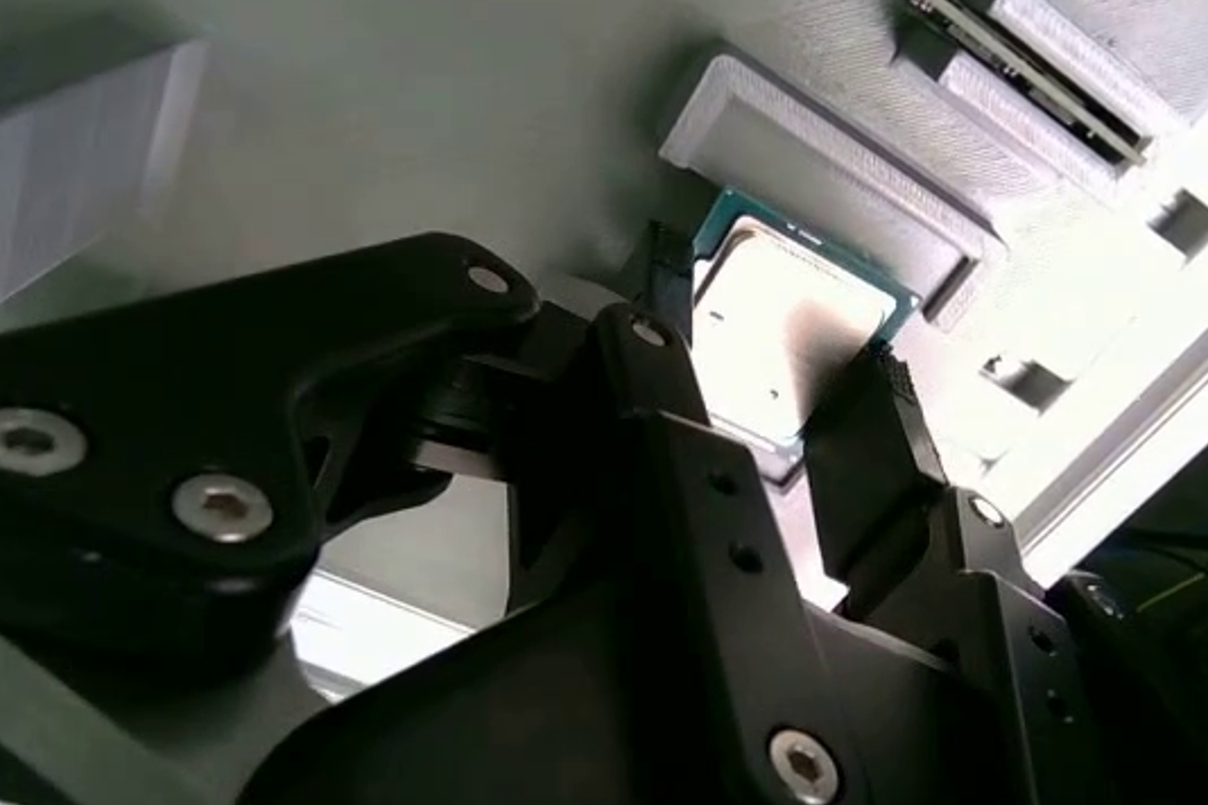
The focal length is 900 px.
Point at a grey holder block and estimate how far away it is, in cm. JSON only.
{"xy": [747, 130], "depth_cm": 13.6}
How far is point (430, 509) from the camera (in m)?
0.19
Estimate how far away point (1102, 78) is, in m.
0.12
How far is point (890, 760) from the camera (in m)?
0.08
